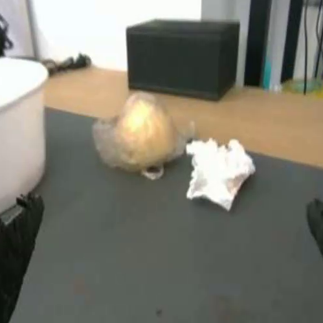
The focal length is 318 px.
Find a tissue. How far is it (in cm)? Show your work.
Pixel: (220, 172)
Edge pixels: (191, 174), (252, 174)
Span in the image = 252 − 191 = 61 px
Actual span ≈ 7.0 cm
Depth = focal length × actual span / span in the image = 318 × 7.0 / 61 = 36.5 cm
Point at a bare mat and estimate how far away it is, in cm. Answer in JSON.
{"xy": [160, 310], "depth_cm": 25.4}
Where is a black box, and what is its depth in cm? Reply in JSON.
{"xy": [183, 58], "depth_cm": 58.4}
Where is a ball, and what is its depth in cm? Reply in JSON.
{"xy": [139, 132], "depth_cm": 37.7}
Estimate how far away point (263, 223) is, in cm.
32.5
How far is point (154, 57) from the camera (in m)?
0.613
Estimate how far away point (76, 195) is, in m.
0.376
